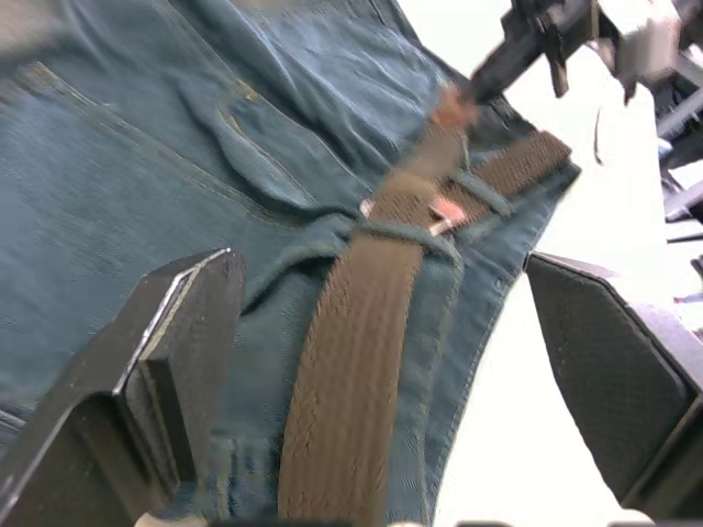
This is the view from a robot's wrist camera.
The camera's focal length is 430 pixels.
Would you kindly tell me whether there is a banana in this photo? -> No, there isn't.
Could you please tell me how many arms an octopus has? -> An octopus has eight arms.
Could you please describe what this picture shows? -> A robot's gripper is positioned over a pair of blue denim jeans with a brown woven belt threaded through the loops, lying on a white surface, with another dark mechanical arm reaching in at the top right.
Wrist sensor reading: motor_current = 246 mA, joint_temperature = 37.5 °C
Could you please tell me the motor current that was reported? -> 246 mA
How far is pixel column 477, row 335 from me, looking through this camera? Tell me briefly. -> About 23.5 cm.
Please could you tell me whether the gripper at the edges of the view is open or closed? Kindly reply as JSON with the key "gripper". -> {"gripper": "open"}
